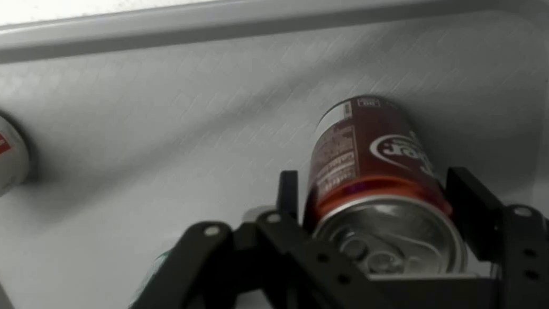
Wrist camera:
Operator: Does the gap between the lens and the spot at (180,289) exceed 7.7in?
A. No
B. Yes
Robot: A.
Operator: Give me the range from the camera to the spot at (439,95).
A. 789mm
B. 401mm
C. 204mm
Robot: C.
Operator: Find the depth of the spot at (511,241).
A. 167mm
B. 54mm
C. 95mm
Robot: C.
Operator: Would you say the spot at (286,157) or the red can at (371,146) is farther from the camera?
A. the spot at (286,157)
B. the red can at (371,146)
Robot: A.
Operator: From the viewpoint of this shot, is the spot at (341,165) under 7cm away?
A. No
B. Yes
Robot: A.
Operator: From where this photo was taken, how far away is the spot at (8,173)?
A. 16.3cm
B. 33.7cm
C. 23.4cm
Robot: C.
